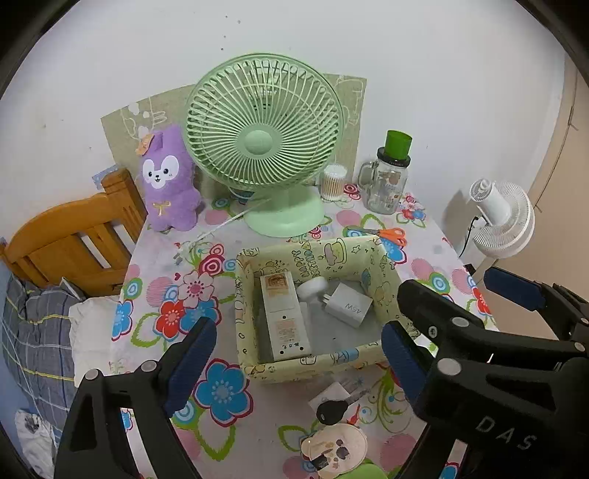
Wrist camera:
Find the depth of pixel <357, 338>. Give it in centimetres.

Pixel <357, 338> sits about 30.0 centimetres away.

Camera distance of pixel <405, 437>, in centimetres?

Its depth is about 20.6 centimetres.

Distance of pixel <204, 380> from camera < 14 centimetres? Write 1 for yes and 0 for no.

0

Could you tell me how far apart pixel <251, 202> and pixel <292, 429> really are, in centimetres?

Best guess: 43.3 centimetres.

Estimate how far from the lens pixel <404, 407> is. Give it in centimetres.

Around 23.7 centimetres.

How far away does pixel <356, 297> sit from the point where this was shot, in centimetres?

I'd say 31.2 centimetres.

